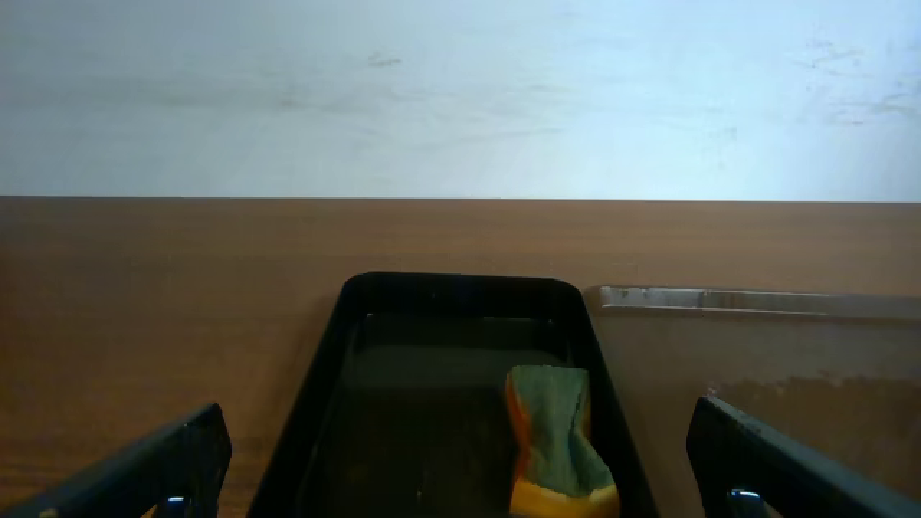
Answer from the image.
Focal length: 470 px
In the image, to point at the sponge at 554,453, up or down for the end effector?
(A) up
(B) down

B

What's the lateral misalignment of the sponge at 554,453 relative to the jaws?
(A) right by 2.0 inches
(B) left by 2.0 inches

A

The distance from the gripper fingertips to the black tray at 462,294 is what?
(A) 17.2 inches
(B) 11.7 inches
(C) 7.9 inches

B

Along the gripper's pointing direction, how far is the fingertip plane from the sponge at 554,453?
(A) 9.0 inches
(B) 13.0 inches
(C) 6.3 inches
(D) 4.4 inches

D

